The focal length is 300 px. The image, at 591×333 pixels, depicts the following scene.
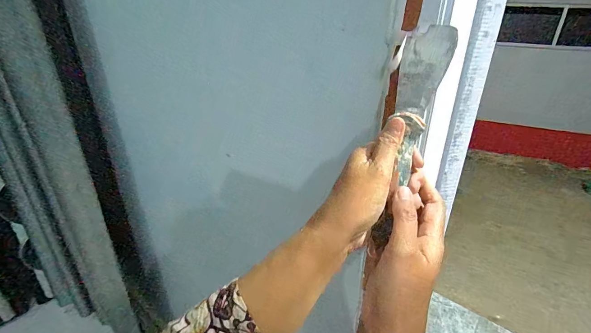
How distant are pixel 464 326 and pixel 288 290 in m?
1.429

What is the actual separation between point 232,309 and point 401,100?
9.05 inches

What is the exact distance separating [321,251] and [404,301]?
0.069m

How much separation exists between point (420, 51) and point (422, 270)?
0.187 meters

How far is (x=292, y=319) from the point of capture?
250 millimetres

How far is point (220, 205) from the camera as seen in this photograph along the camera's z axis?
1216 mm

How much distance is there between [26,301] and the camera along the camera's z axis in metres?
1.395

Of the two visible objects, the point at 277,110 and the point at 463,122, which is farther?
the point at 277,110

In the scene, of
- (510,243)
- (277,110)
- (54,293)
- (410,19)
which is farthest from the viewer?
(510,243)

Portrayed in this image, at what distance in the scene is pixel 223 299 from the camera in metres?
0.249

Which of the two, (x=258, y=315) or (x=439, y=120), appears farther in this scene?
(x=439, y=120)

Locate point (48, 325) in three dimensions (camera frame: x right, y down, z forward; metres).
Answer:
(-1.086, 0.700, 1.408)

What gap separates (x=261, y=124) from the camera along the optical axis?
1.134 meters

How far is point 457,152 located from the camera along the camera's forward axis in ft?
1.355

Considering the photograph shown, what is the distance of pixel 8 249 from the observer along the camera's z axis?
4.266 ft

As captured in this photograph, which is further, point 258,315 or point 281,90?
point 281,90

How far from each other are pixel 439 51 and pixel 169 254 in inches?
45.54

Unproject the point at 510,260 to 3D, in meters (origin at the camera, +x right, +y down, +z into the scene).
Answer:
(1.329, 0.581, 1.826)

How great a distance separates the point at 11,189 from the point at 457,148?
147.1 centimetres

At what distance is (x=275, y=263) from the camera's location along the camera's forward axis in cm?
24.8

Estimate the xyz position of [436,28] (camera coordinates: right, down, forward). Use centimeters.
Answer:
(12.5, -12.2, 25.9)

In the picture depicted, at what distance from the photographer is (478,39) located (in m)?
0.346

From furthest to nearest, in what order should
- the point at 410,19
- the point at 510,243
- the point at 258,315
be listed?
the point at 510,243, the point at 410,19, the point at 258,315
